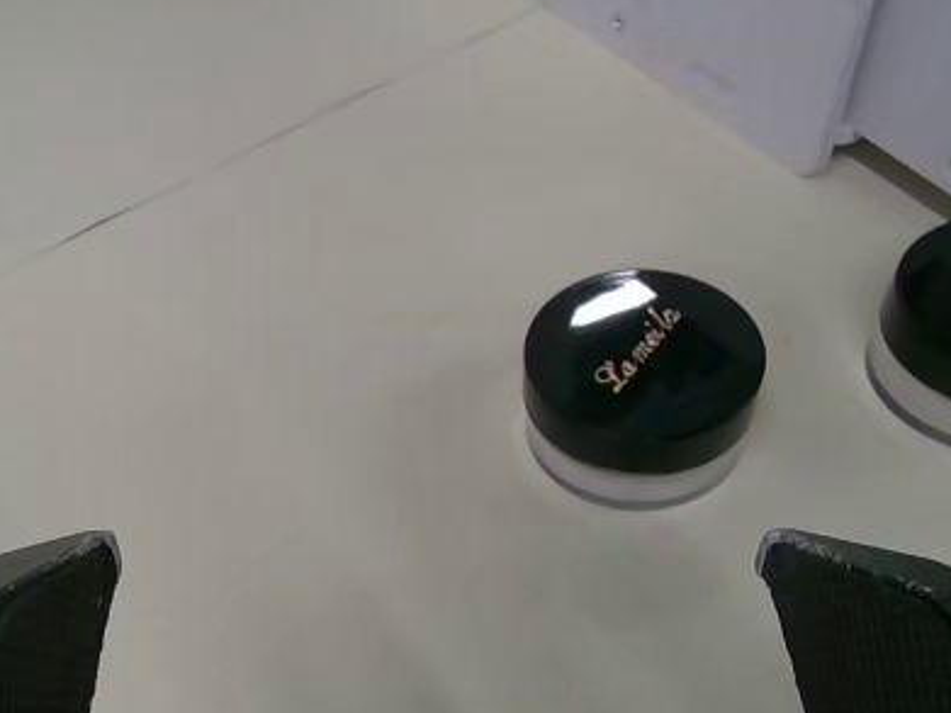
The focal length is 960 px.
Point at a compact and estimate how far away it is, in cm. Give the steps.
Pixel: (643, 358)
Opposite edges: (526, 388), (760, 388)
Apparent size = 760 − 526 = 234 px
Actual size ≈ 5.0 cm
Distance = focal length × actual size ÷ apparent size = 960 × 5.0 ÷ 234 = 20.5 cm
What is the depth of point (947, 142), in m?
0.241
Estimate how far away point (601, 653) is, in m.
0.199
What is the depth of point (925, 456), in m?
0.216
